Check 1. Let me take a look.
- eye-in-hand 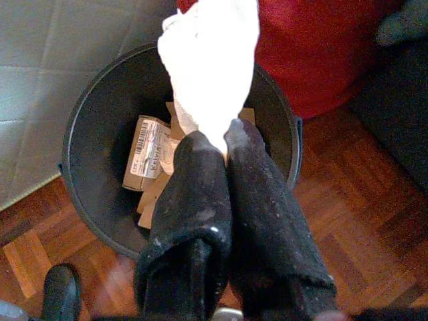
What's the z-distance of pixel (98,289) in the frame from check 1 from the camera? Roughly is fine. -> 560 mm
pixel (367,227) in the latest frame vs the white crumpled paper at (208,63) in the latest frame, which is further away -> pixel (367,227) in the latest frame
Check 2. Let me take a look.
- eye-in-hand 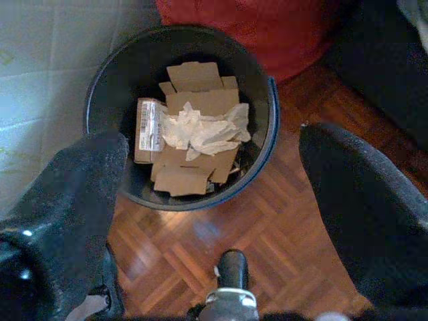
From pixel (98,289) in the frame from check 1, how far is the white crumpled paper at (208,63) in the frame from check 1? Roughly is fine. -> 609 mm
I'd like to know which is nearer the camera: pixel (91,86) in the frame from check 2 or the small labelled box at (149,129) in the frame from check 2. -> pixel (91,86) in the frame from check 2
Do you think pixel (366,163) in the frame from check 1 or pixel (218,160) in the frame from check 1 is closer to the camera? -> pixel (218,160) in the frame from check 1
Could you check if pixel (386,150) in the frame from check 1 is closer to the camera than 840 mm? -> yes
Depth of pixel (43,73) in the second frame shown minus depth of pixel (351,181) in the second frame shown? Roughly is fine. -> 353 mm
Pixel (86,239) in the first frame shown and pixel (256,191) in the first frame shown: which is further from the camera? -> pixel (86,239) in the first frame shown
